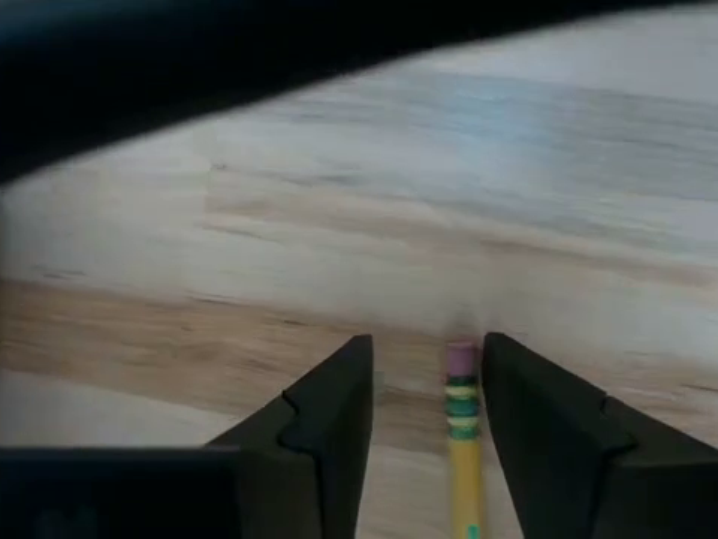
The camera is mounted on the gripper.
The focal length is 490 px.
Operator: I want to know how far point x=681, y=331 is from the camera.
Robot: I'd say 10.2 cm.
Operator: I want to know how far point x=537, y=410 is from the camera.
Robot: I'd say 7.4 cm.
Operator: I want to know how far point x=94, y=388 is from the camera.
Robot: I'd say 12.7 cm.
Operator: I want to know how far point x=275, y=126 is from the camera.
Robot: I'd say 11.5 cm.
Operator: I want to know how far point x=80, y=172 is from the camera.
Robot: I'd say 12.4 cm.
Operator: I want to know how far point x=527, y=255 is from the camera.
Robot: I'd say 10.7 cm.
